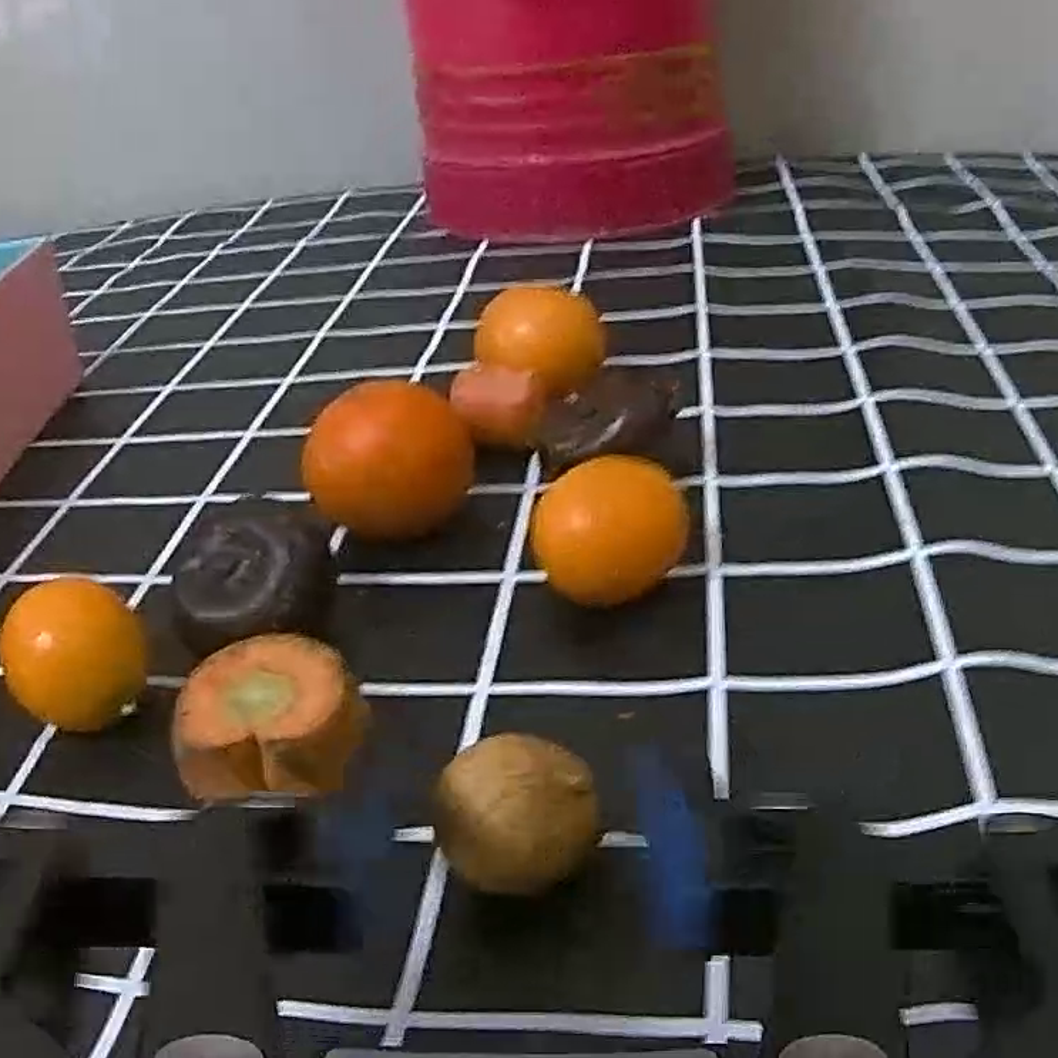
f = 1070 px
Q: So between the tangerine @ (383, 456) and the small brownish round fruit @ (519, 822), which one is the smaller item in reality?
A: small brownish round fruit
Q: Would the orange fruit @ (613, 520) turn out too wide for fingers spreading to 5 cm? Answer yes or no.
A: No.
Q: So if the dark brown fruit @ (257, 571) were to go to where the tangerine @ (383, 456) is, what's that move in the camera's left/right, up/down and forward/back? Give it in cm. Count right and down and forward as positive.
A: 2.3, -2.5, 2.6
